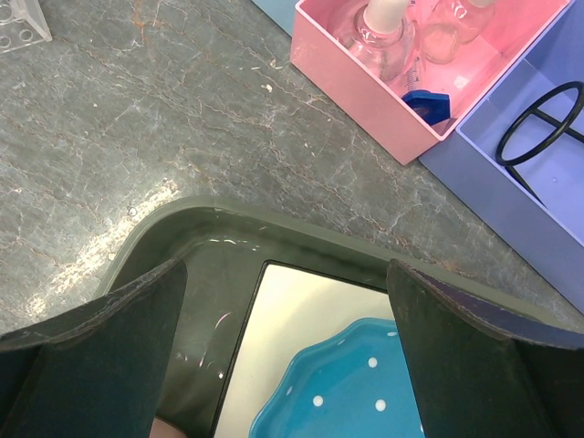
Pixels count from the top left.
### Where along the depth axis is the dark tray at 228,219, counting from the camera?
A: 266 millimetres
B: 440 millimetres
A: 266 millimetres

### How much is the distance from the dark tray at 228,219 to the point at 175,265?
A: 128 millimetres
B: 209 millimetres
A: 128 millimetres

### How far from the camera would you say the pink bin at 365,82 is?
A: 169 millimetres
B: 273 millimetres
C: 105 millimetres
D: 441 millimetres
B: 273 millimetres

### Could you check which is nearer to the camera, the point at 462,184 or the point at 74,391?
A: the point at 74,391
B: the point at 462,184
A: the point at 74,391

